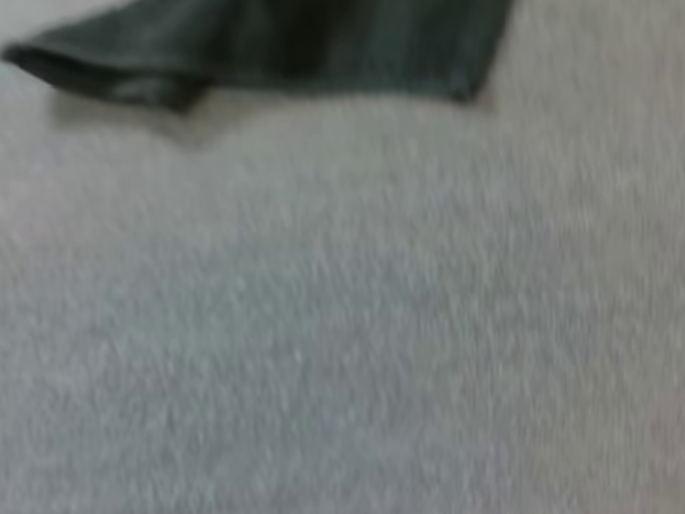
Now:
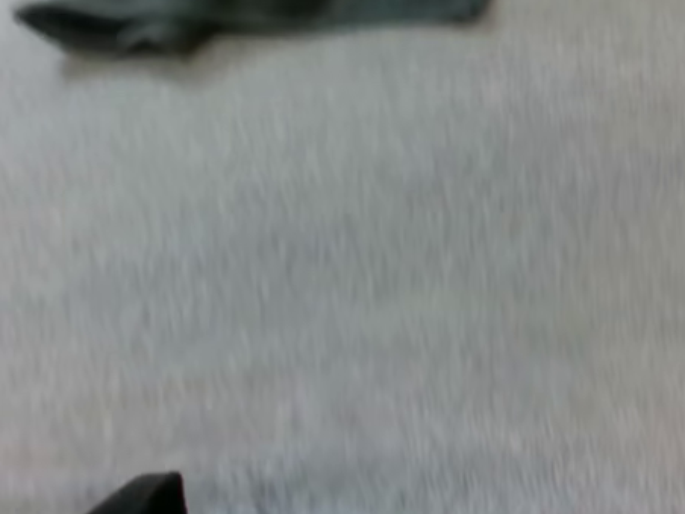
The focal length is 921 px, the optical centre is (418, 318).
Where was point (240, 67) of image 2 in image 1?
[238, 130]
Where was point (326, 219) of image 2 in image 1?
[337, 325]
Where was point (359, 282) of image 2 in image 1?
[373, 402]
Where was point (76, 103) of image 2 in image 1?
[72, 158]
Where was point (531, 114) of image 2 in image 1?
[531, 223]
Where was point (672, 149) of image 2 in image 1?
[665, 279]
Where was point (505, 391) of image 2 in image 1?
out of view
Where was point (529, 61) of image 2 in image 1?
[529, 157]
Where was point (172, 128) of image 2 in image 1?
[174, 199]
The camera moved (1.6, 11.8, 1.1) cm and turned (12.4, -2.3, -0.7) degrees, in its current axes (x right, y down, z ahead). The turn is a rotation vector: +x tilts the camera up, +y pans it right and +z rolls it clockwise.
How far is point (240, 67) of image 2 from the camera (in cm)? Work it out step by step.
Same point in image 1: (238, 130)
Lens distortion: small
With the camera's turn undone = (238, 130) rotated by (-12.4, 2.3, 0.7) degrees = (281, 331)
Shift in y = 331 - 67 = 264 px
Pixels from centre = 331 - 318 = 13 px
Depth = (focal length * move down - pixels from centre * move ahead) / shift = (921 * 11.8 - 13 * 1.1) / 264 = (10867.8 - 14.3) / 264 = 10853.5 / 264 = 41.1 cm
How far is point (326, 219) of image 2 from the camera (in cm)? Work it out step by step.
Same point in image 1: (337, 325)
Lens distortion: small
With the camera's turn undone = (337, 325) rotated by (-12.4, 2.3, 0.7) degrees = (371, 527)
Shift in y = 527 - 219 = 308 px
Pixels from centre = 527 - 318 = 209 px
Depth = (focal length * move down - pixels from centre * move ahead) / shift = (921 * 11.8 - 209 * 1.1) / 308 = (10867.8 - 229.9) / 308 = 10637.9 / 308 = 34.5 cm
